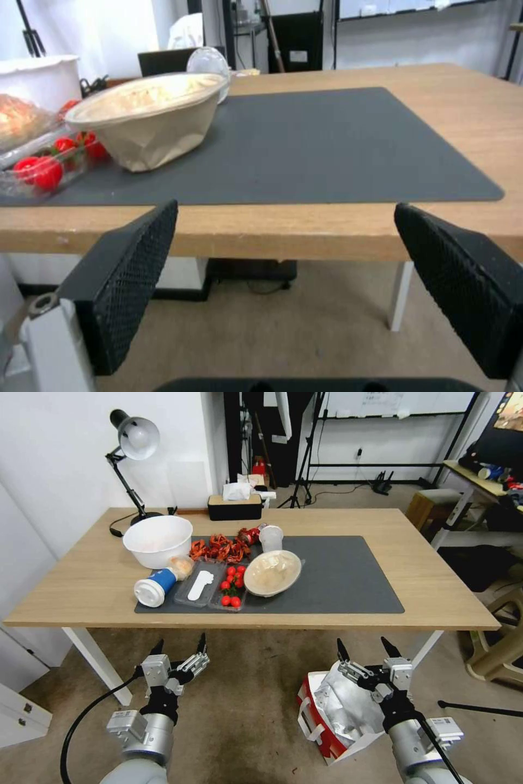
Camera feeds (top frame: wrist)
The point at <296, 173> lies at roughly 28.5 cm from the camera.
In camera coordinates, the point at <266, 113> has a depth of 47.7 cm.
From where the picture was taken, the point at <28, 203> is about 29.4 cm away.
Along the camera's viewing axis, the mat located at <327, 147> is 33.1 cm out.
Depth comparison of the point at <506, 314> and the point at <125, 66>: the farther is the point at <125, 66>.
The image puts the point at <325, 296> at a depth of 114.4 cm.
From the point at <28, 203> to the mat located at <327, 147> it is 35.0 cm.
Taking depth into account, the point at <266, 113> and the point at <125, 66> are 57.8 cm apart.
